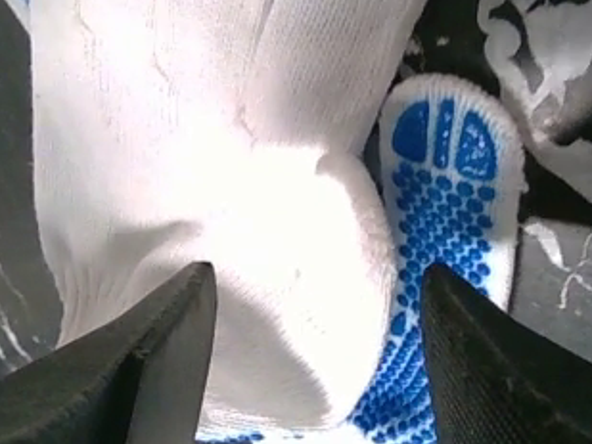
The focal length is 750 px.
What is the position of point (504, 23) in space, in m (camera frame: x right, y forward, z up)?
(0.037, 0.130, 0.035)

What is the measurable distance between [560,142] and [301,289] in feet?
0.247

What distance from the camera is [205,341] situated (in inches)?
5.48

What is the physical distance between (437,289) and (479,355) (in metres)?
0.033

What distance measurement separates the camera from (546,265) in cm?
15.4

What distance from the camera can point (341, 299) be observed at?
172 millimetres

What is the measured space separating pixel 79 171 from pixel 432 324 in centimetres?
12.3

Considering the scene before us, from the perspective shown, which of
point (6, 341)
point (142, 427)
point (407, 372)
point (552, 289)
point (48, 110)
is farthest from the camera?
point (6, 341)

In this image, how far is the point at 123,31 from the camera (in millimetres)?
176

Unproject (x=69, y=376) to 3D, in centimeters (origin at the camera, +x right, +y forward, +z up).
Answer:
(-2.6, 8.9, -1.8)

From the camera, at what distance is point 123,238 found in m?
0.219

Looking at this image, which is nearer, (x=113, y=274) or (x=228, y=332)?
(x=228, y=332)

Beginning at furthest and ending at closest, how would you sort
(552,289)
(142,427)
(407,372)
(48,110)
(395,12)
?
(48,110) > (407,372) > (552,289) > (395,12) > (142,427)

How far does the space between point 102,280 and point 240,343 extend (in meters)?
0.056

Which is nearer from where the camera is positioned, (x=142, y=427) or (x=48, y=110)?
(x=142, y=427)

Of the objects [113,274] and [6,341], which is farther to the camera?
[6,341]

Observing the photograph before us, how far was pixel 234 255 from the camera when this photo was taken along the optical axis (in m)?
0.196

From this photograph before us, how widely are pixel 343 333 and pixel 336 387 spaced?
0.015m

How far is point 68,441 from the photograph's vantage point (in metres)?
0.070

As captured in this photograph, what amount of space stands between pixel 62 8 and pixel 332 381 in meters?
0.114

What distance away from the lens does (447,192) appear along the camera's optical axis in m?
0.149

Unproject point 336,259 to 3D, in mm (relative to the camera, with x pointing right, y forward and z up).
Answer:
(9, 168, -8)

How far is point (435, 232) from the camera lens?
15.6cm
